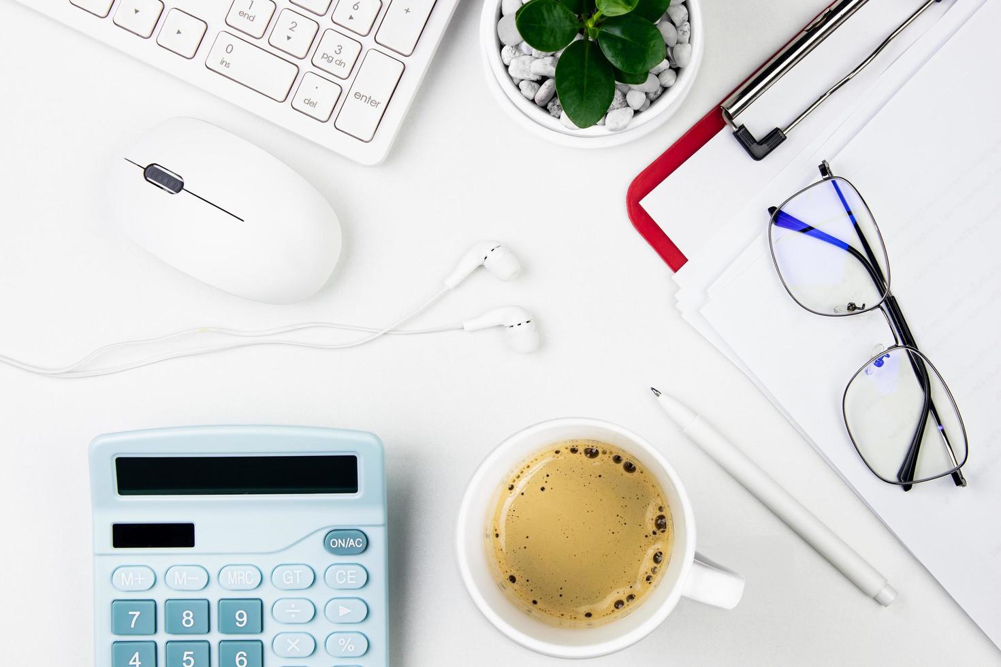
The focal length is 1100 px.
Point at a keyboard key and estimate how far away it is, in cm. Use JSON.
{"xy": [249, 68], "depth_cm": 44.5}
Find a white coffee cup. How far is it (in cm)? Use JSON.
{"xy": [611, 632], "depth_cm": 39.9}
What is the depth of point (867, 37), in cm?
45.0
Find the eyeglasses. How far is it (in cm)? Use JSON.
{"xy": [895, 374], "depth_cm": 45.6}
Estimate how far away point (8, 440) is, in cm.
47.0
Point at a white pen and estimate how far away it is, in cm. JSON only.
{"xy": [777, 501], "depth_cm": 44.7}
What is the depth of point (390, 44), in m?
0.44
